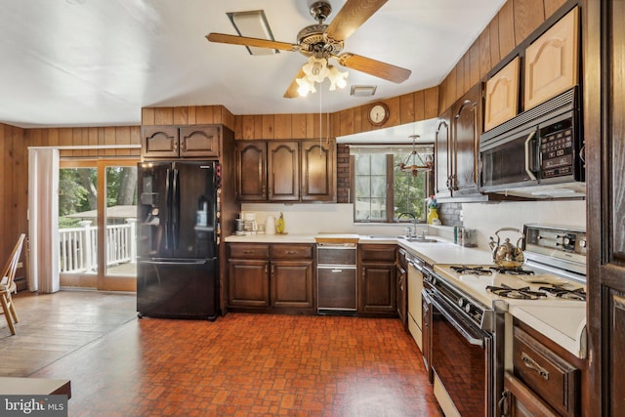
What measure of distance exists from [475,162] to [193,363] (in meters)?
2.60

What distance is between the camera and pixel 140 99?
10.9 feet

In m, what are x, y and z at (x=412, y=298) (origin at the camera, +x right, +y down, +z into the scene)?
(0.91, 0.81, 2.83)

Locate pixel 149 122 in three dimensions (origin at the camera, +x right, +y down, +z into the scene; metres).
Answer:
(-1.89, -1.00, 3.63)

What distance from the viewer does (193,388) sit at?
219cm

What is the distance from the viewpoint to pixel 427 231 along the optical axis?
3926 mm

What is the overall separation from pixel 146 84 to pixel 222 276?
83.2 inches

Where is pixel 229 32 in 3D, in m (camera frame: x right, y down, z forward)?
(-0.54, -1.15, 2.04)

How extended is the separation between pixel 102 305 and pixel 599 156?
16.0 ft

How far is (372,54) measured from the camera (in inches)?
91.7

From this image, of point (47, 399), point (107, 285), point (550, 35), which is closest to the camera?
point (47, 399)

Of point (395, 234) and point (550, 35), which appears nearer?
point (550, 35)

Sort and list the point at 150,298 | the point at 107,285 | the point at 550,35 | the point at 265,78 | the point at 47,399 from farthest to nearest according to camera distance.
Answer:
1. the point at 107,285
2. the point at 150,298
3. the point at 265,78
4. the point at 550,35
5. the point at 47,399

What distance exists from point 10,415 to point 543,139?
190 centimetres

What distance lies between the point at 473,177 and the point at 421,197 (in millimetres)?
2068

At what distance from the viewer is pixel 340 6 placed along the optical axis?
1.75 m

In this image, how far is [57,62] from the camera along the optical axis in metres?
2.49

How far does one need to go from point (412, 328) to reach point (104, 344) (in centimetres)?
284

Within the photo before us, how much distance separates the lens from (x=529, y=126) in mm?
1366

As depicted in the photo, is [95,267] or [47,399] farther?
[95,267]

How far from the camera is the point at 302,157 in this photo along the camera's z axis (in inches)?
153

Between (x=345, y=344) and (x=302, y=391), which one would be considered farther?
(x=345, y=344)

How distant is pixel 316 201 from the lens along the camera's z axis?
397 cm
